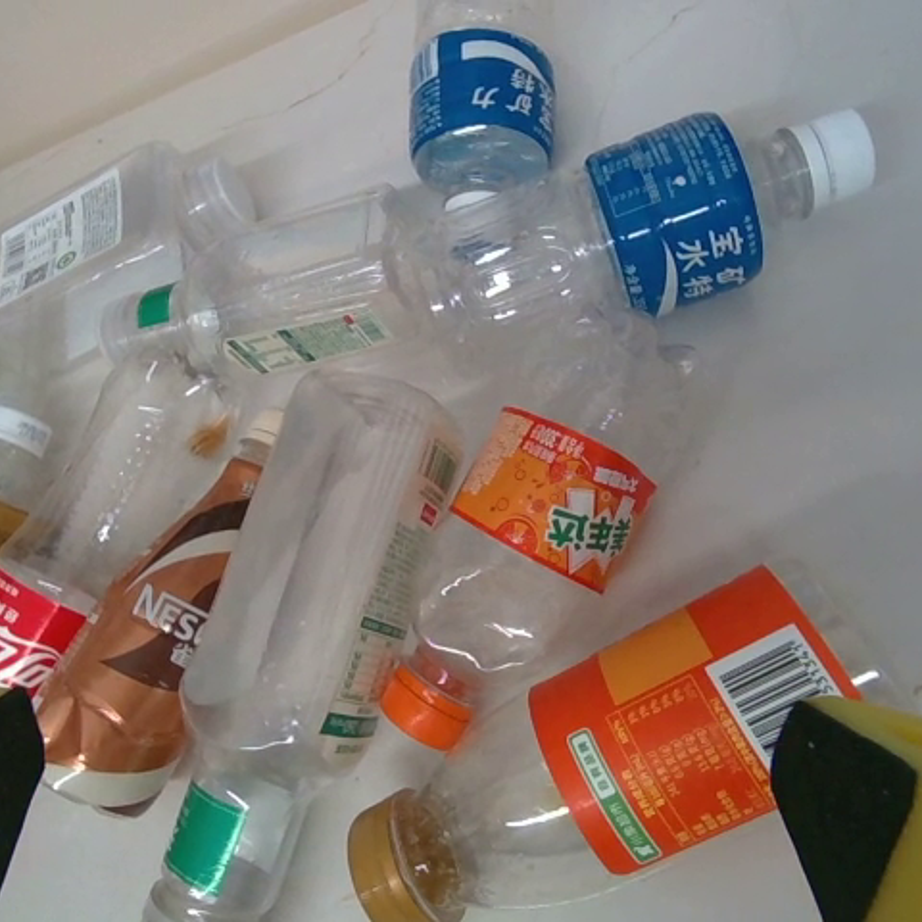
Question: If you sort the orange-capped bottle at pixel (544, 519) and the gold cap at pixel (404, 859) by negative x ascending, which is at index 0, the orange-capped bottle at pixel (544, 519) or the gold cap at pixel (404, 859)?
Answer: the orange-capped bottle

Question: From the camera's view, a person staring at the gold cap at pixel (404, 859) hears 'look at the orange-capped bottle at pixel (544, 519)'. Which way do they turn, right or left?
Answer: right

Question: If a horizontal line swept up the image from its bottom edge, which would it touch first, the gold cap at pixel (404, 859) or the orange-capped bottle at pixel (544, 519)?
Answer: the gold cap

